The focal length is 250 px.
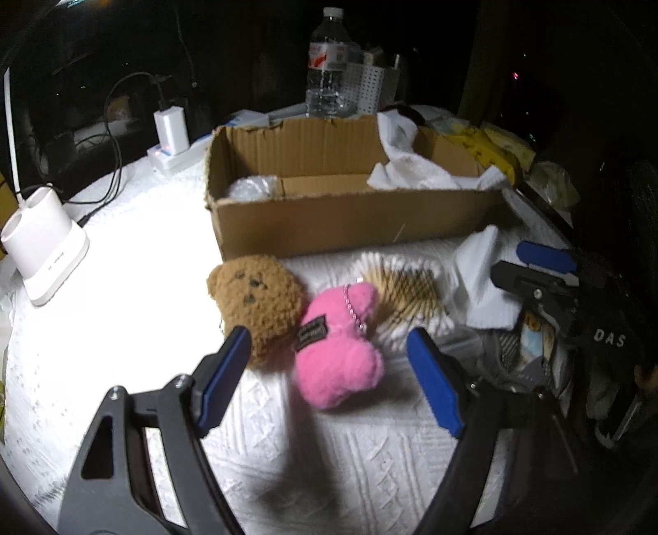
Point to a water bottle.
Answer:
[329,66]

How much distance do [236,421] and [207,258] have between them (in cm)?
12.6

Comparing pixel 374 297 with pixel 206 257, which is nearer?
pixel 374 297

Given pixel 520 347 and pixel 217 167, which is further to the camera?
pixel 217 167

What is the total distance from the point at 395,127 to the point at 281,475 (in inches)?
12.01

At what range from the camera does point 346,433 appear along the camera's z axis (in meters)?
0.12

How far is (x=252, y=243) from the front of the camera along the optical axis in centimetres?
16.7

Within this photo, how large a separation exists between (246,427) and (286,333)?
0.06m

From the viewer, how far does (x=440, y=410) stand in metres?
0.07

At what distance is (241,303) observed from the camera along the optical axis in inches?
5.33

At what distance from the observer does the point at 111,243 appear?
181mm

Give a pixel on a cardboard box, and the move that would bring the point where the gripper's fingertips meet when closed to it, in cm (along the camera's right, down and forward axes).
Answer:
[350, 222], offset (1.6, -6.4, 4.5)

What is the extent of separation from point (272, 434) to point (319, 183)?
234 mm

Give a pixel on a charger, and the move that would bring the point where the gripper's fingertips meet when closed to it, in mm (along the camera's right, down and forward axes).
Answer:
(171, 132), offset (-185, -192, 96)

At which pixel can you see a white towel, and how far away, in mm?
(411,165), 218 mm

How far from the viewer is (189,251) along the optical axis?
18.9cm

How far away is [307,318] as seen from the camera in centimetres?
14.0

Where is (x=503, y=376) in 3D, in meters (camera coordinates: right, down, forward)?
(0.117, 0.074, 0.124)

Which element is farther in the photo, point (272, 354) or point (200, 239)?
point (200, 239)

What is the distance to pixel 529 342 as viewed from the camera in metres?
0.14

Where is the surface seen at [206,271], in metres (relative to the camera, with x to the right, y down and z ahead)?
(-0.093, 0.005, 0.179)

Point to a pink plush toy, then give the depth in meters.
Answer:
[337, 350], 0.116 meters
